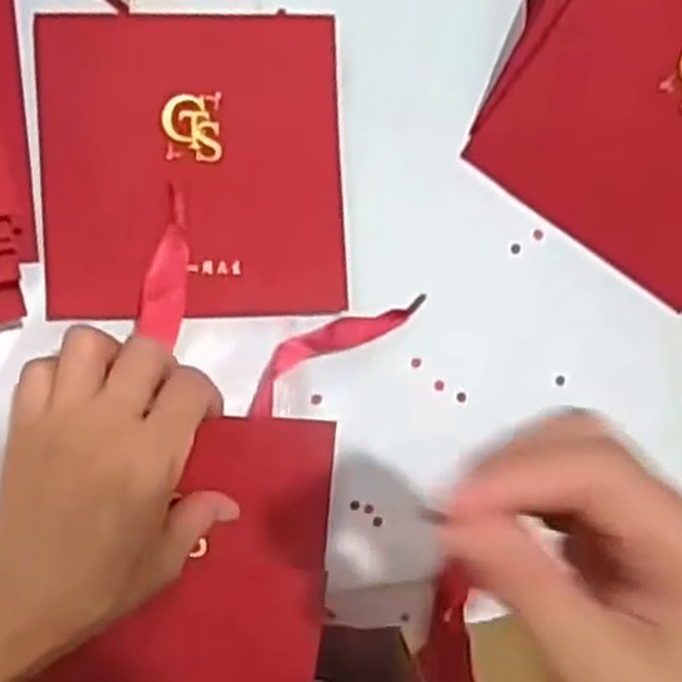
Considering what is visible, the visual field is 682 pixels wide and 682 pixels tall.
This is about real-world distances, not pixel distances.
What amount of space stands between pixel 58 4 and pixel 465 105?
204 millimetres

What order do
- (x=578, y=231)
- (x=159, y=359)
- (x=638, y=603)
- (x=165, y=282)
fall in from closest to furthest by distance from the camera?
(x=638, y=603) < (x=159, y=359) < (x=165, y=282) < (x=578, y=231)

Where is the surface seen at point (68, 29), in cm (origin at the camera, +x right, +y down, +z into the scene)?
(-12.8, -14.1, 45.3)

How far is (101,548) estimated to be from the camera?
1.106 feet

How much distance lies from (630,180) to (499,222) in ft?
0.21

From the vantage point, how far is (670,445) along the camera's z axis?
502mm

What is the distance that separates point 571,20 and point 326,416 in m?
0.21

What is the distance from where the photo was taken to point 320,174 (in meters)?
0.47

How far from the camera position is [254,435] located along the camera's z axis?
440 millimetres

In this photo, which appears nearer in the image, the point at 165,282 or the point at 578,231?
the point at 165,282

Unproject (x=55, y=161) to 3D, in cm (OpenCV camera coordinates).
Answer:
(-13.4, -8.1, 44.4)

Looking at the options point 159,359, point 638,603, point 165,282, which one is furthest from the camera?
point 165,282

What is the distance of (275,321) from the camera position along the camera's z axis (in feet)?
1.49

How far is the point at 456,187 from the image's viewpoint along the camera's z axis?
1.639 ft

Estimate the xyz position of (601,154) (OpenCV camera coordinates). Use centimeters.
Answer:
(12.4, -8.7, 50.4)

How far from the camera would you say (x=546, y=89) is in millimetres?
496

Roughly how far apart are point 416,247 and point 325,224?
0.163 feet

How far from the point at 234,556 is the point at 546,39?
285 millimetres

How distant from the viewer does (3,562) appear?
33.5cm

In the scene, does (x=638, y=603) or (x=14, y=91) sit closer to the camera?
(x=638, y=603)

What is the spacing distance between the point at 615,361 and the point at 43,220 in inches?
11.47

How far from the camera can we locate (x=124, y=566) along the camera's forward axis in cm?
34.2
